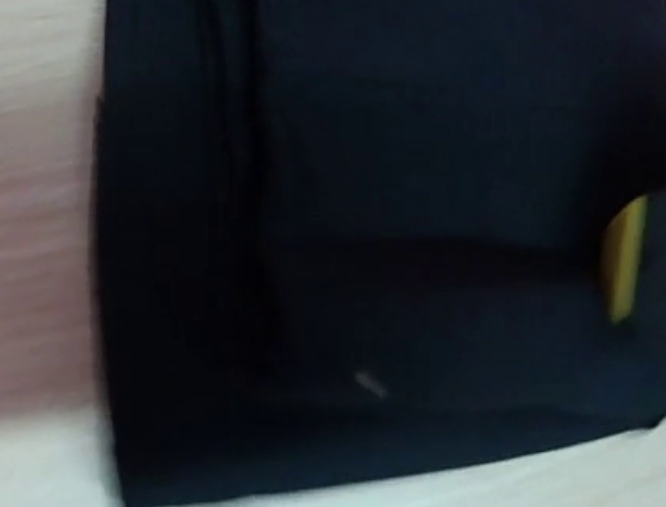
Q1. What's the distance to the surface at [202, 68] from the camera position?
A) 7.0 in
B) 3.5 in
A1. A

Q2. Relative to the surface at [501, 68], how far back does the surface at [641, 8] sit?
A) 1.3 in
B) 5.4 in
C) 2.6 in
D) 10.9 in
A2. A

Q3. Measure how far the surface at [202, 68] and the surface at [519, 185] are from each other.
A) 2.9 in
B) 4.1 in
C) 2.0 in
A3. B

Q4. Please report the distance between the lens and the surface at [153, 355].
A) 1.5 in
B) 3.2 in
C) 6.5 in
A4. C

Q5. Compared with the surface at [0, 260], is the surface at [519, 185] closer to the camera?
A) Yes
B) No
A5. B

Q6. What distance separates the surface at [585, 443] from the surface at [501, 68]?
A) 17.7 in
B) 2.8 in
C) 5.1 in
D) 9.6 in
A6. C

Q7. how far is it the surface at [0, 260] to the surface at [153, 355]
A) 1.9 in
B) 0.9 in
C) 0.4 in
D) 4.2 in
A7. A

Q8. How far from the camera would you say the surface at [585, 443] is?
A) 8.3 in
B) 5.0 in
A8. A

